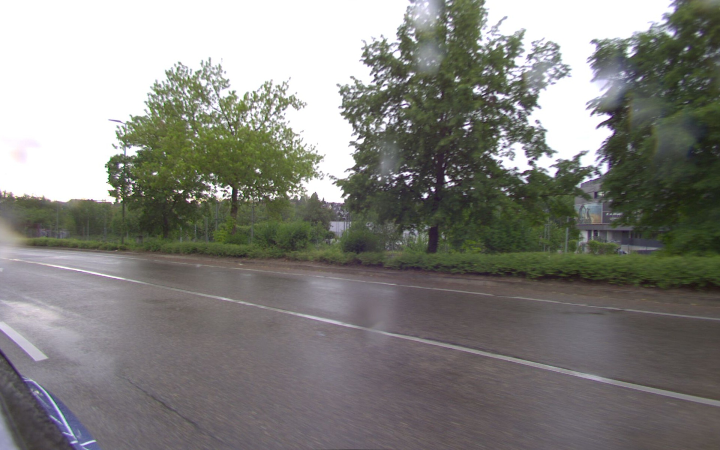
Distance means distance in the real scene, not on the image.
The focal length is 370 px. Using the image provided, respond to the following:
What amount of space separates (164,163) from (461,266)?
49.3 feet

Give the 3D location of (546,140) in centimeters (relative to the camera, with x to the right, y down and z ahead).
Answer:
(506, -213, 984)

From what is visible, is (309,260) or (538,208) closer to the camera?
(538,208)

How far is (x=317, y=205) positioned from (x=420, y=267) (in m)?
69.1

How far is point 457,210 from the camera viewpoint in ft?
34.5

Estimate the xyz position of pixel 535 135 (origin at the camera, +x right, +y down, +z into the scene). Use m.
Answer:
(4.85, -2.29, 10.00)

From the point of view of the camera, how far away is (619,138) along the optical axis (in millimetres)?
10376

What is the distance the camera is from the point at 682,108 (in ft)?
25.3

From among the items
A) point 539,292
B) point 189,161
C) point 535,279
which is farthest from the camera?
point 189,161

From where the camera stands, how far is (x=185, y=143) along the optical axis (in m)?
17.0

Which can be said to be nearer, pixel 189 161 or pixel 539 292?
pixel 539 292

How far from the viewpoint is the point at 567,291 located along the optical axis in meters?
7.47

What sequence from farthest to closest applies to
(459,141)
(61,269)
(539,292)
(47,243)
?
(47,243) → (61,269) → (459,141) → (539,292)

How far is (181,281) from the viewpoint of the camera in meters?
9.63

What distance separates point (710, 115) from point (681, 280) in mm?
3575

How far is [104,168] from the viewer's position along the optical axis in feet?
74.0

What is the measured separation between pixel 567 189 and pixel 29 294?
14.5 m

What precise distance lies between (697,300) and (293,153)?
18.4m

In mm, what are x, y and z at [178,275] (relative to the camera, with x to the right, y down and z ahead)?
(-5201, 1471, 11059)

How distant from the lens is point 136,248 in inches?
810

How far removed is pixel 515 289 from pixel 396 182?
217 inches

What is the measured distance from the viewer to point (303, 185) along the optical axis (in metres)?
19.5

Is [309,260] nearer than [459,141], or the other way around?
[459,141]
